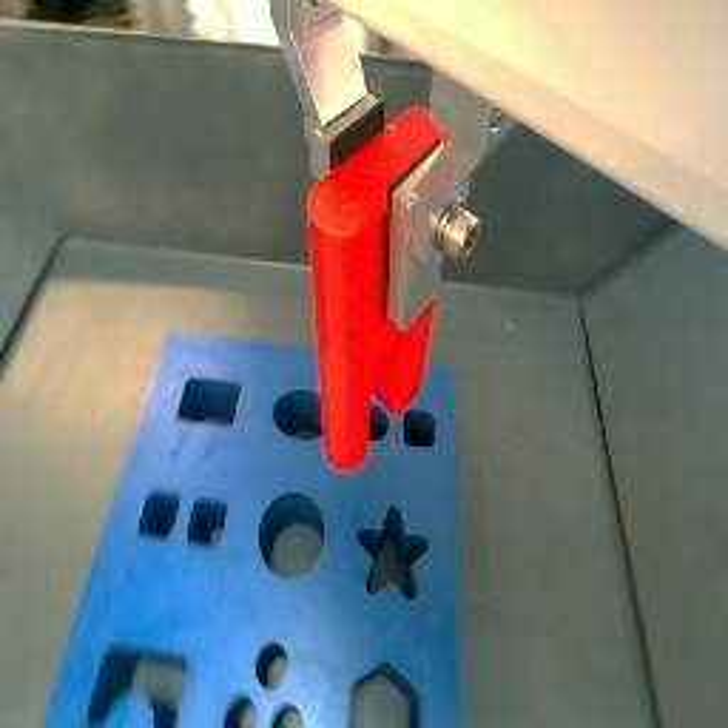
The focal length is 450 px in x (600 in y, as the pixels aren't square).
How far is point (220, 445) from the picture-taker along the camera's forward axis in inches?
12.24

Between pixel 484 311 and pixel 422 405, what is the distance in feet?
0.465

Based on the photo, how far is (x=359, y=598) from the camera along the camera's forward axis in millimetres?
271

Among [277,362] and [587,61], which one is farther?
[277,362]

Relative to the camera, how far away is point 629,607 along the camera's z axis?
320 mm

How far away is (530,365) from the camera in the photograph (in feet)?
1.335

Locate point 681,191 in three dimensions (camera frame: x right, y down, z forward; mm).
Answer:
(46, -18, 62)

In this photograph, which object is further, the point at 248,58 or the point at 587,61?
the point at 248,58

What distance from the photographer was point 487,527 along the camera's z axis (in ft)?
1.121

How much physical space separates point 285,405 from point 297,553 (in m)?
0.082

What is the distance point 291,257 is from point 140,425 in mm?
195

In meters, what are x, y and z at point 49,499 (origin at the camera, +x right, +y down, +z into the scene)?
(-0.237, 0.079, 0.340)

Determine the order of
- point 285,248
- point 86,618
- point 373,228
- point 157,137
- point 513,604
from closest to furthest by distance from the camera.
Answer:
point 373,228 < point 86,618 < point 513,604 < point 157,137 < point 285,248

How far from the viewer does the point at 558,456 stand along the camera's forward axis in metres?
0.369

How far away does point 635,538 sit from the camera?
32.9cm

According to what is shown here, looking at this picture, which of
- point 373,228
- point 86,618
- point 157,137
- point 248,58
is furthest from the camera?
point 157,137

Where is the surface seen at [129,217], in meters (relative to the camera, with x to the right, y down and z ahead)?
(-0.225, -0.109, 0.438)

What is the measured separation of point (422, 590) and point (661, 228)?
1.030 ft

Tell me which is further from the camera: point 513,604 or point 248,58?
point 248,58

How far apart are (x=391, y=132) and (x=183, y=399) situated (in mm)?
252

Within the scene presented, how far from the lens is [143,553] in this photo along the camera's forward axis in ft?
0.911

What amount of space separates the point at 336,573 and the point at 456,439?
0.476ft

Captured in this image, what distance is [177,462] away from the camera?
304 millimetres
